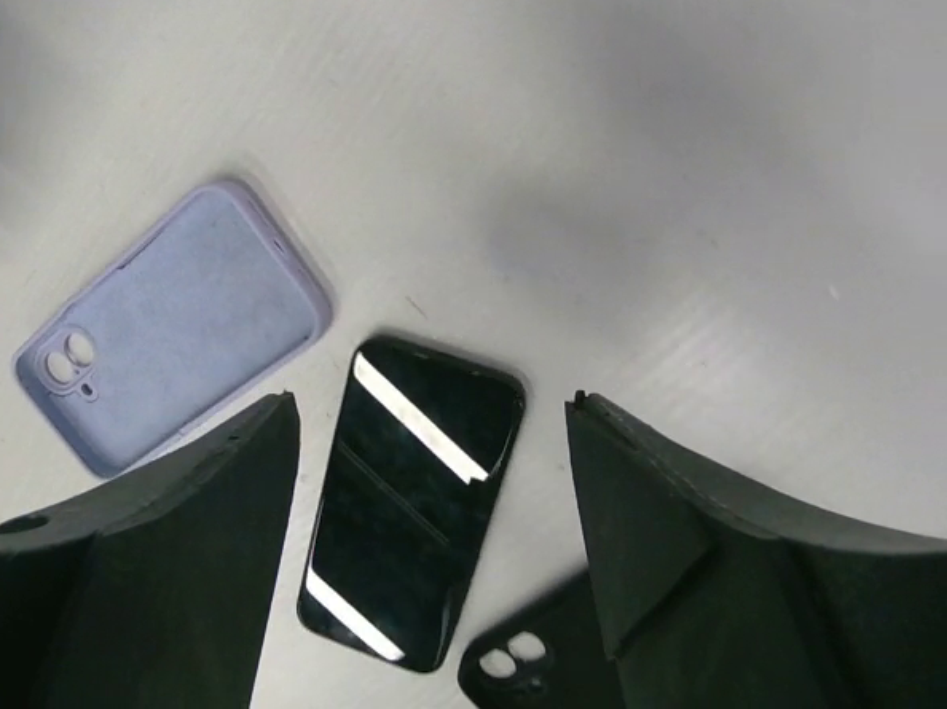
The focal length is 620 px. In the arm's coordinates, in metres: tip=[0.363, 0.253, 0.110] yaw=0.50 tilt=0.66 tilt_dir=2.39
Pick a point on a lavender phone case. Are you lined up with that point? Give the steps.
Lavender phone case: at (211, 301)
Where the gripper would land if it went straight down: (493, 320)
Error right in the picture ≈ -0.118 m
Error up in the picture ≈ 0.001 m
Picture right, in the arm's axes = (cos(yaw), sin(yaw)) = (cos(0.50), sin(0.50)) = (0.878, 0.479)
Picture up, in the arm's axes = (-sin(yaw), cos(yaw)) = (-0.479, 0.878)
Move = error right × picture right + error up × picture up = -0.118 × (0.878, 0.479) + 0.001 × (-0.479, 0.878) = (-0.104, -0.056) m
Target = tip + move = (0.363, 0.253) + (-0.104, -0.056) = (0.259, 0.197) m
Distance to move = √((-0.104)² + (-0.056)²) = 0.118 m
Lined up (within 0.02 m)? 0.118 ≥ 0.02, so no
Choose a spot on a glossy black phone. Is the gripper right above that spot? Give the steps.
Glossy black phone: at (428, 421)
Where the gripper would land if it went straight down: (493, 320)
Error right in the picture ≈ -0.024 m
Error up in the picture ≈ -0.043 m
Picture right, in the arm's axes = (cos(yaw), sin(yaw)) = (cos(0.50), sin(0.50)) = (0.878, 0.479)
Picture up, in the arm's axes = (-sin(yaw), cos(yaw)) = (-0.479, 0.878)
Move = error right × picture right + error up × picture up = -0.024 × (0.878, 0.479) + (-0.043) × (-0.479, 0.878) = (0.000, -0.049) m
Target = tip + move = (0.363, 0.253) + (0.000, -0.049) = (0.363, 0.204) m
Distance to move = √(0.000² + (-0.049)²) = 0.049 m
Lined up (within 0.02 m)? 0.049 ≥ 0.02, so no
